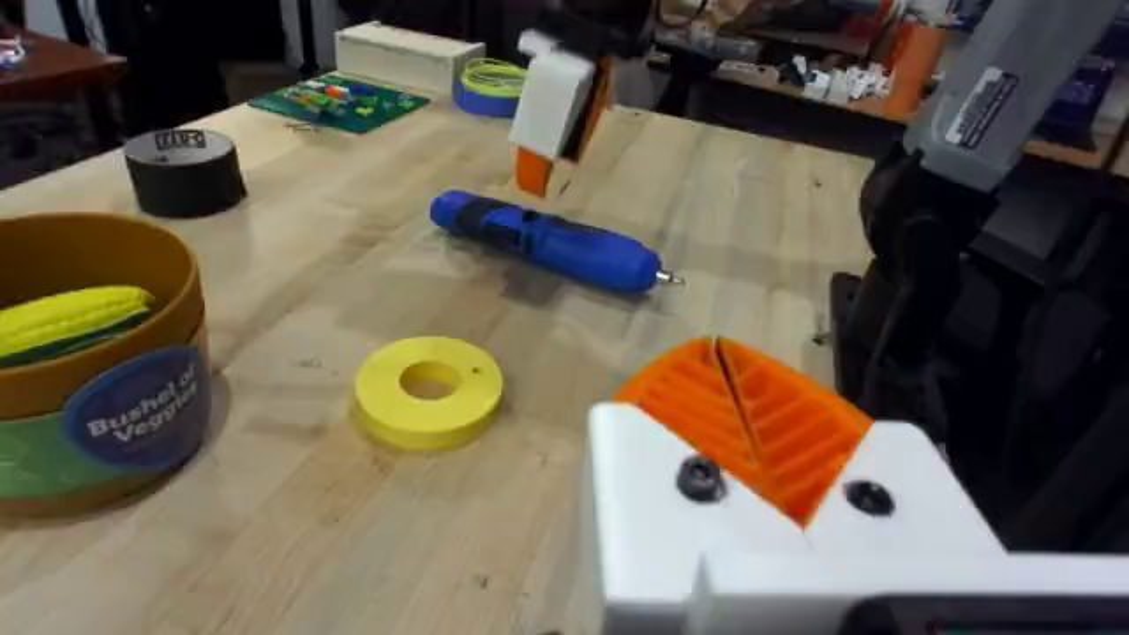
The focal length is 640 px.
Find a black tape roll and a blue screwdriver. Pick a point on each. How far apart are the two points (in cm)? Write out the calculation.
Black tape roll: pixel (182, 161), depth: about 53.4 cm
Blue screwdriver: pixel (593, 254), depth: about 50.7 cm
Difference across the image: about 35.0 cm
Depth difference = 53.4 - 50.7 = 2.7 cm
Distance = sqrt(difference across the image^2 + depth difference^2) = sqrt(35.0^2 + 2.7^2) = 35.1 cm
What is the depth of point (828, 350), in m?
0.497
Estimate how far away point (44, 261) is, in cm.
34.8
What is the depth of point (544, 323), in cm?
48.1
